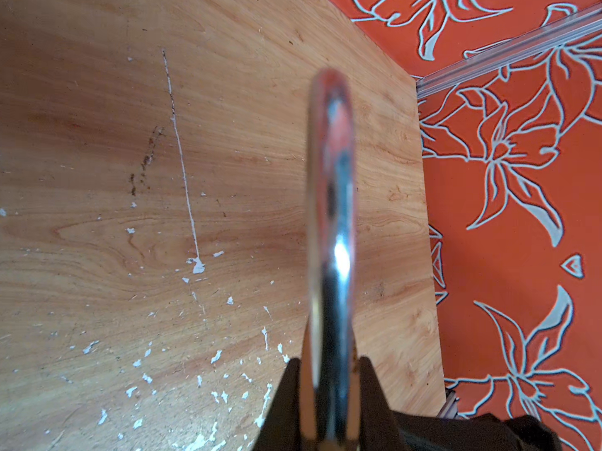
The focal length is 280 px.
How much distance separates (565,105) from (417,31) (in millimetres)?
332

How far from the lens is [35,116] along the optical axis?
0.625 ft

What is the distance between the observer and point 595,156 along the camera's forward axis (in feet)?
1.567

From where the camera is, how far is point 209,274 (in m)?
0.261

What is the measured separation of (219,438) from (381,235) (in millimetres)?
345

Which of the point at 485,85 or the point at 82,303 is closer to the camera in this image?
the point at 82,303

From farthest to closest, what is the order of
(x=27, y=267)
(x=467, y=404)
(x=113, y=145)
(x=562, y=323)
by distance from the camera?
1. (x=467, y=404)
2. (x=562, y=323)
3. (x=113, y=145)
4. (x=27, y=267)

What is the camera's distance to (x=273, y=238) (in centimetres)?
31.4

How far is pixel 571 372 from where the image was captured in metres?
0.513

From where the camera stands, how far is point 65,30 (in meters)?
0.203

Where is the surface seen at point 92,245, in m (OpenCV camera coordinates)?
(-0.141, 0.012, 0.206)

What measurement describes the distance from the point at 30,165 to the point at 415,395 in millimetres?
603

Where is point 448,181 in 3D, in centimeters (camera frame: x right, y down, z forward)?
(37.6, -10.6, 67.4)

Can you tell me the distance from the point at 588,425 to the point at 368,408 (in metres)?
0.750

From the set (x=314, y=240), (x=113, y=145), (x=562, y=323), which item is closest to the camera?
(x=314, y=240)

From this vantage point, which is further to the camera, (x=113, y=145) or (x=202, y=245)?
(x=202, y=245)

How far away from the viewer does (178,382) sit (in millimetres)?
238

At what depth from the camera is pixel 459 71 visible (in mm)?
632

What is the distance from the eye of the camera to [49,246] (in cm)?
19.2

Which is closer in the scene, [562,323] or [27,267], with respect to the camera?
[27,267]

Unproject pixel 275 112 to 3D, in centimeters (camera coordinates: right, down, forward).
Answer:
(-2.8, -12.5, 32.8)

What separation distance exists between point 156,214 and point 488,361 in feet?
2.405

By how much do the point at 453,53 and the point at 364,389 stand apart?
2.419 ft
